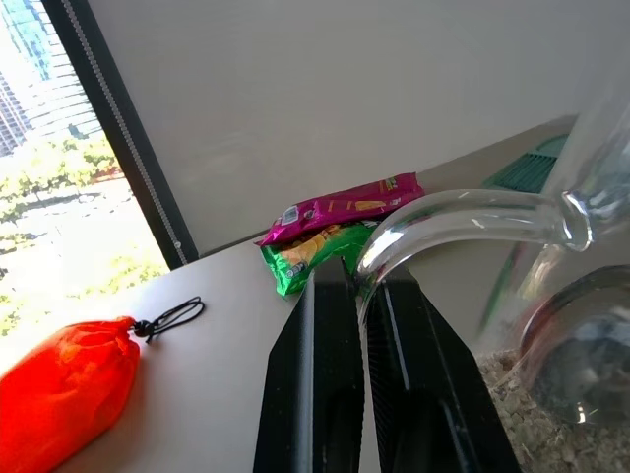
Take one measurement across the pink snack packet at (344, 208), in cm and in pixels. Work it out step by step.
Actual size ≈ 18.5 cm
Edges: (269, 229), (421, 187)
Apparent size = sqrt((421 - 269)^2 + (229 - 187)^2) = 158 px
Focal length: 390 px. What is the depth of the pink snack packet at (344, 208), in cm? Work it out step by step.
Depth = focal length * actual size / apparent size = 390 * 18.5 / 158 = 45.7 cm
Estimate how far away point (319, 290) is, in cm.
7.5
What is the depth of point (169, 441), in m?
0.257
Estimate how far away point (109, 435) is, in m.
0.276
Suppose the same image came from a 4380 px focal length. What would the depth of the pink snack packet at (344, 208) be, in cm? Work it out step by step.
Depth = focal length * actual size / apparent size = 4380 * 18.5 / 158 = 512.8 cm
